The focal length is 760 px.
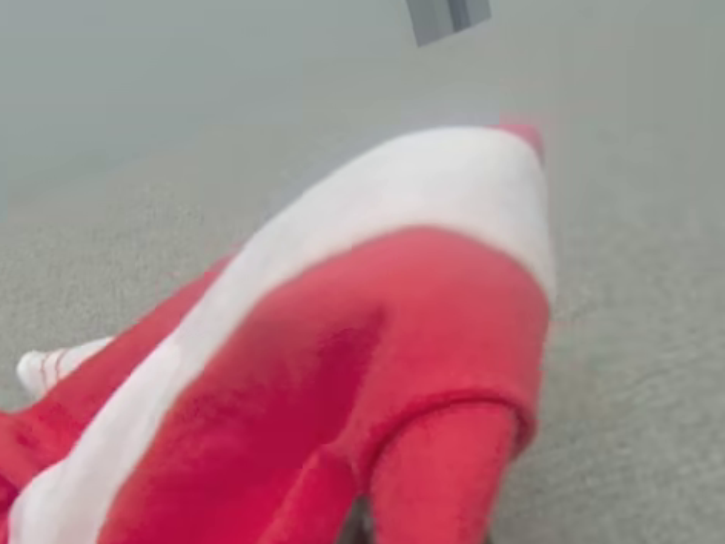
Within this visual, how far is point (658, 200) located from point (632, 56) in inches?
3.68

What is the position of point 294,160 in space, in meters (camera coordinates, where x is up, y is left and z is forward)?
(0.041, 0.025, 0.293)

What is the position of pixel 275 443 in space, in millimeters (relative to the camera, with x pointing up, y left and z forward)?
(-25, 13, 110)

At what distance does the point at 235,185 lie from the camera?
0.951 ft

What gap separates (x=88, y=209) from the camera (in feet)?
1.037

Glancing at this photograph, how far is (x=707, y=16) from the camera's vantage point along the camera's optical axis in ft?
0.977

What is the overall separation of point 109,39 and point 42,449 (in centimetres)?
51.7

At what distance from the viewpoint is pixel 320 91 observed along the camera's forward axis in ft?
1.123

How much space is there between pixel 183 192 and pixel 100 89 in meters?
0.361

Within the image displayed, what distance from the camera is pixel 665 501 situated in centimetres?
14.0

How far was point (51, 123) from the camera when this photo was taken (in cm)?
62.3

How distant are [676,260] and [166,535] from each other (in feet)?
0.472

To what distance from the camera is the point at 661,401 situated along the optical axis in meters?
0.160

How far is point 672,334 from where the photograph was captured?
0.572ft

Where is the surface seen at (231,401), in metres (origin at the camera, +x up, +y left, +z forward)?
(-0.019, 0.019, 0.108)

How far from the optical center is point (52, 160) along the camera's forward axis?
638 millimetres
